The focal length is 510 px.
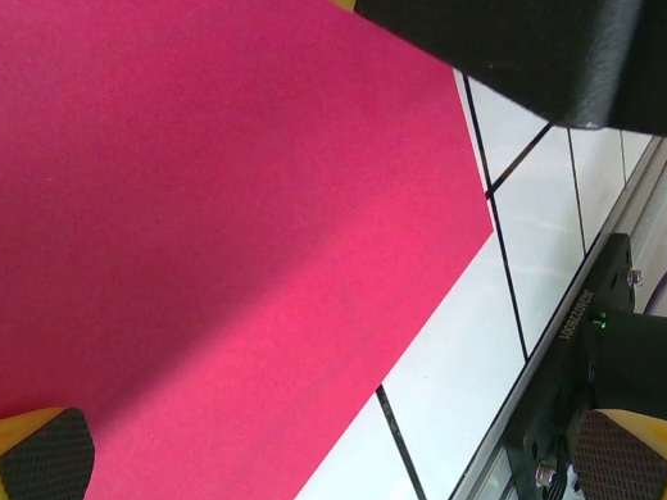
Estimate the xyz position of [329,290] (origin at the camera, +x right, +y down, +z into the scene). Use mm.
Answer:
(-1, 12, 150)

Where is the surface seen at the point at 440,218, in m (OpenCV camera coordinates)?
(0.040, -0.012, 0.192)

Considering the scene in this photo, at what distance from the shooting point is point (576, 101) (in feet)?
0.201

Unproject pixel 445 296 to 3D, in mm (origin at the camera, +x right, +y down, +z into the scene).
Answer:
(44, 18, 200)

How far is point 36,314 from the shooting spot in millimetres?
93

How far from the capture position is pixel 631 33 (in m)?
0.061

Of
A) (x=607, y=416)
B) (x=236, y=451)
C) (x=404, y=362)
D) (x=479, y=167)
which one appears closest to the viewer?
(x=607, y=416)

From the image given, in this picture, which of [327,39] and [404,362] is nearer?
[327,39]

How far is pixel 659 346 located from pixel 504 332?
0.097 metres

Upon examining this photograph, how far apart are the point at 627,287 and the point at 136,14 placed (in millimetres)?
378

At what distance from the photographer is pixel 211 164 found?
0.386 ft

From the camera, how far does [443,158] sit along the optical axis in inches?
7.51

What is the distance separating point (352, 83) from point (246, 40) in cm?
3.9

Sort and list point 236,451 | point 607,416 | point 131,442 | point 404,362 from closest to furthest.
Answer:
point 607,416 < point 131,442 < point 236,451 < point 404,362

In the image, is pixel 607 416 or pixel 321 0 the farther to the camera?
pixel 321 0

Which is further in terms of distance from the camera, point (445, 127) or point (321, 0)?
point (445, 127)

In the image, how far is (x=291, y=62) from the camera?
0.133 metres

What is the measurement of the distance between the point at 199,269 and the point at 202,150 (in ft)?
0.090

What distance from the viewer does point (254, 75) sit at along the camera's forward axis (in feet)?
0.409

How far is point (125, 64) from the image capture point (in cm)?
10.1

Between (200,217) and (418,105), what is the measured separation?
96 millimetres

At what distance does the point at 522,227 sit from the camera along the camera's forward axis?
9.81 inches
